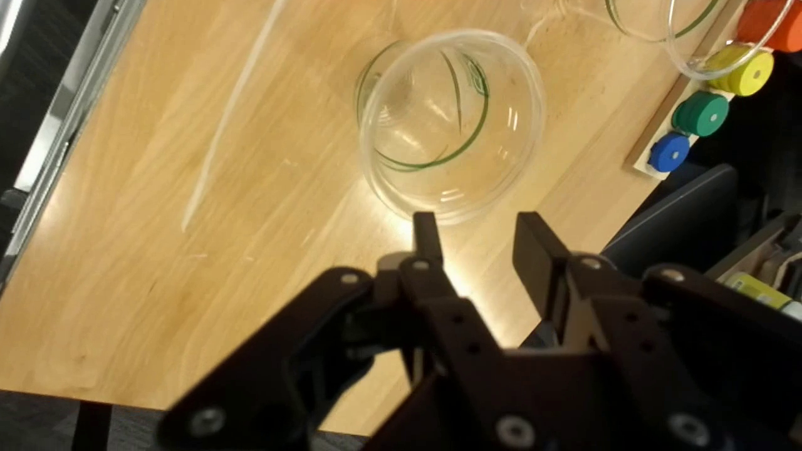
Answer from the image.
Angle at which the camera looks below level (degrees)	51°
